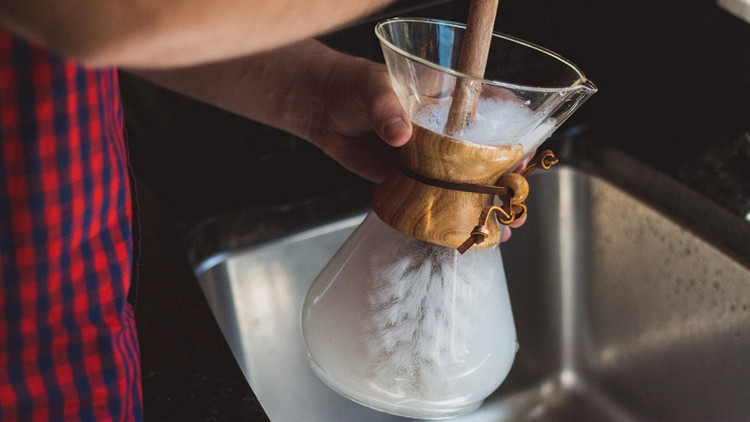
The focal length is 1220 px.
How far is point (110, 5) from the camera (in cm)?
54.3
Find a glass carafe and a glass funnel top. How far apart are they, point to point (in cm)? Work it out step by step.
Glass carafe: pixel (425, 222), depth ≈ 67.5 cm
Glass funnel top: pixel (502, 91), depth ≈ 66.3 cm
Offset across the image ≈ 8.3 cm
Depth offset = 67.5 - 66.3 = 1.2 cm
Straight-line distance = sqrt(offset across the image^2 + depth offset^2) = sqrt(8.3^2 + 1.2^2) = 8.4 cm
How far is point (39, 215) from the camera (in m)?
0.663
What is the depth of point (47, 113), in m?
0.646
